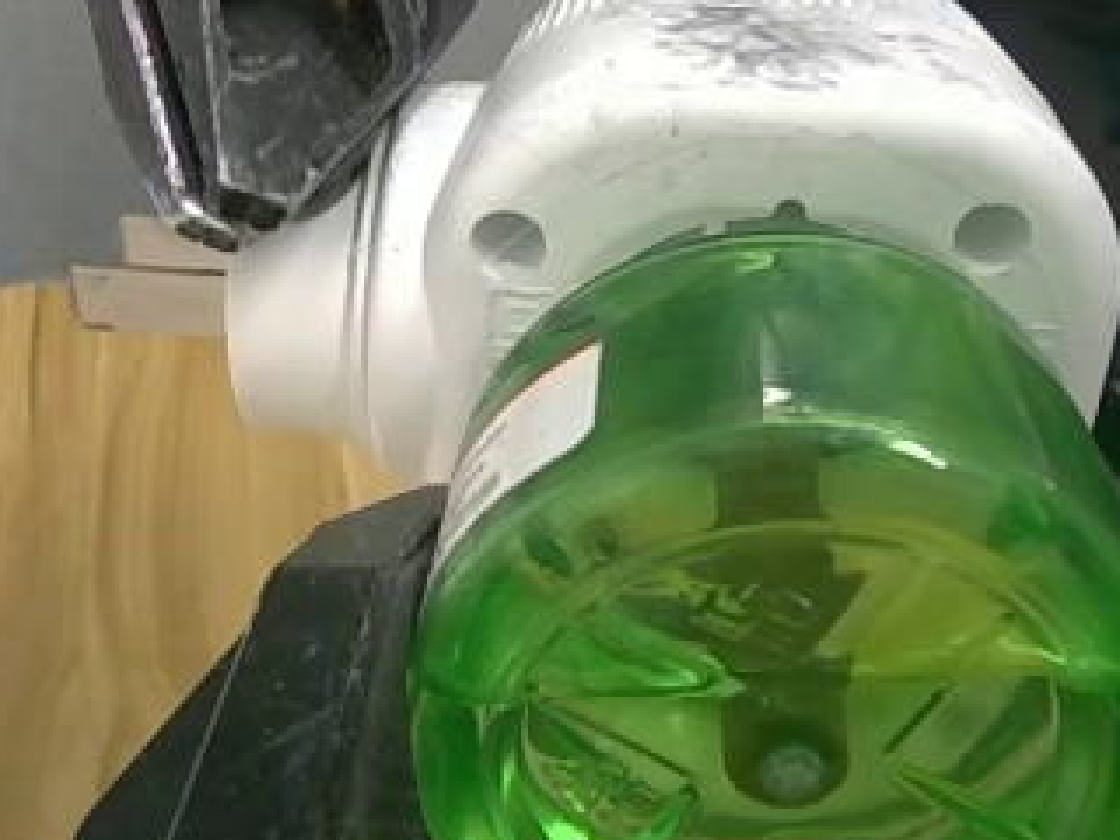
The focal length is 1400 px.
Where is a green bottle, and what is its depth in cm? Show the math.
Position in the image: (803, 698)
Endpoints: (420, 797), (1107, 482)
Apparent size = √((1107 − 420)² + (797 − 482)²) = 756 px
Physical size ≈ 4.0 cm
Distance = focal length × physical size / apparent size = 1400 × 4.0 / 756 = 7.4 cm
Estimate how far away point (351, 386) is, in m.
0.111
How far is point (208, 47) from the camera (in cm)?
10.0
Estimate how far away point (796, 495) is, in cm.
6.7
